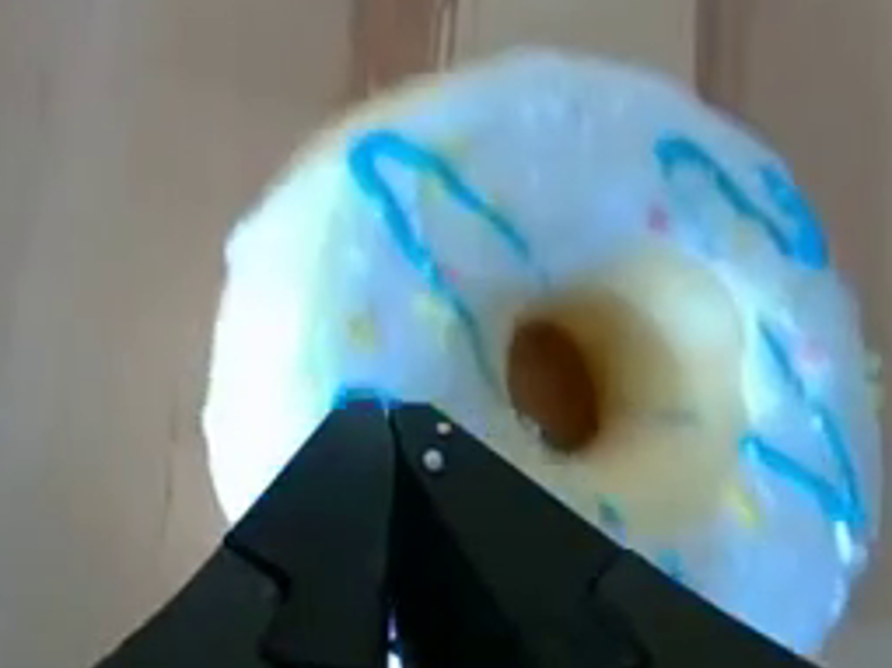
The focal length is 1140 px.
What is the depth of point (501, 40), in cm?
16.8
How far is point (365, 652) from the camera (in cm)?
6.2
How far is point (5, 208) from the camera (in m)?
0.139
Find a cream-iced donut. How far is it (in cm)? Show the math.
Location: (526, 257)
Endpoints: (228, 245), (868, 395)
Size in the image = sqrt((868 - 228)^2 + (395 - 245)^2) = 657 px
Actual size: about 7.9 cm
Distance = focal length * actual size / size in the image = 1140 * 7.9 / 657 = 13.7 cm
